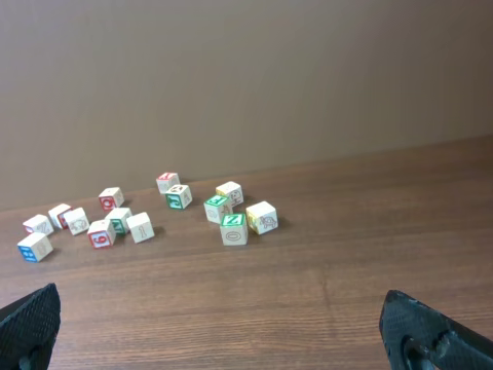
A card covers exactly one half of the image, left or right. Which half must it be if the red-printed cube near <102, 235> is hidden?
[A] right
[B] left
B
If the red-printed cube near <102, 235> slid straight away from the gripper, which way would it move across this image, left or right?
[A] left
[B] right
A
